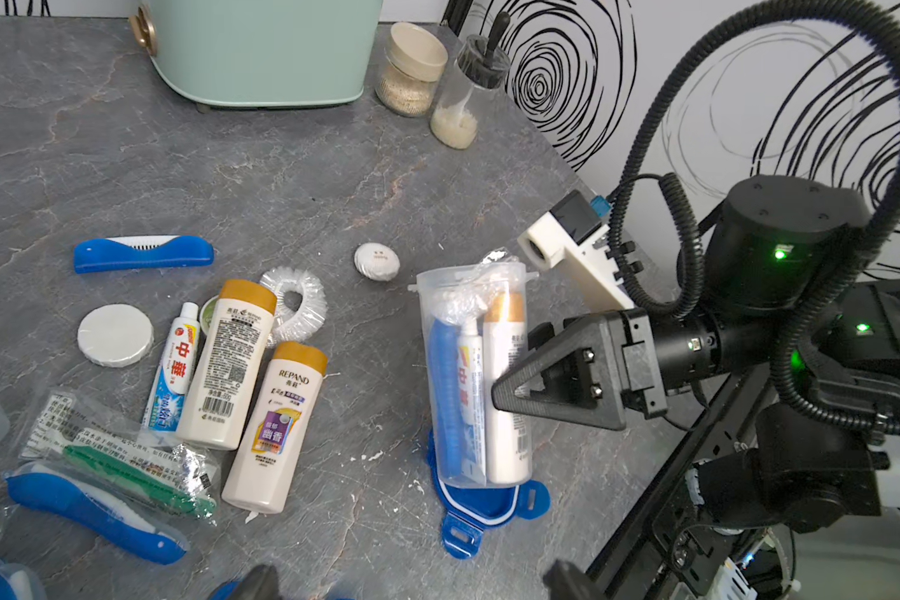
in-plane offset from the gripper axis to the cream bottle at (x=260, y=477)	Left by 10.0cm, down by 11.7cm
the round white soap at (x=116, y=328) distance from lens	30.7cm
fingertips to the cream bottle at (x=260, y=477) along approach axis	15.1cm
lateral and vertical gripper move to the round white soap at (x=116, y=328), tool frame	Left by 21.3cm, down by 4.5cm
